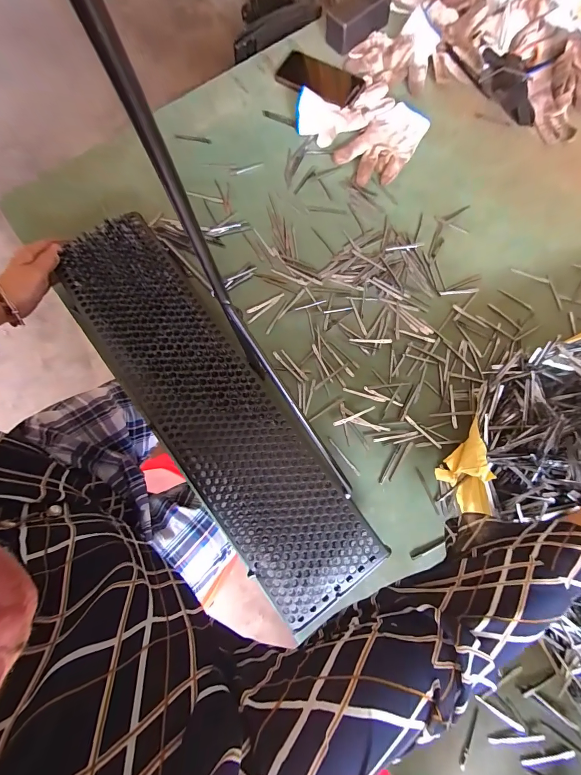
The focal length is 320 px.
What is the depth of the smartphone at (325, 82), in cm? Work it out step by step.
Edges: (280, 64), (357, 96)
True size parallel to the image plane ≈ 15.5 cm
Size in pixels = √((357 − 280)² + (96 − 64)²) = 83 px
Distance = focal length × true size / size in pixels = 320 × 15.5 / 83 = 59.8 cm
